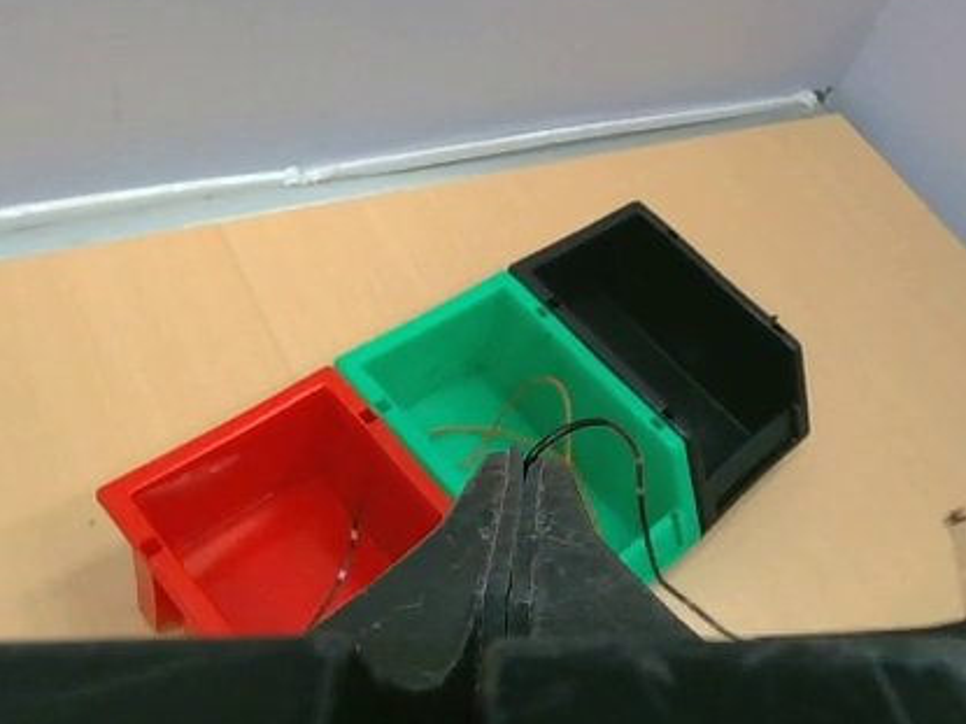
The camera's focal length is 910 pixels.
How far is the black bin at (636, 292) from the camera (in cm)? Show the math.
Real span: about 18.1 cm
Edges: (592, 224), (772, 464)
Apparent span = sqrt((772 - 592)^2 + (464 - 224)^2) = 300 px
Depth = focal length * real span / apparent span = 910 * 18.1 / 300 = 54.9 cm
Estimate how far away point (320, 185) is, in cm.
62.4
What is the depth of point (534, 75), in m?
0.667
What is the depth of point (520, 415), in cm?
54.6
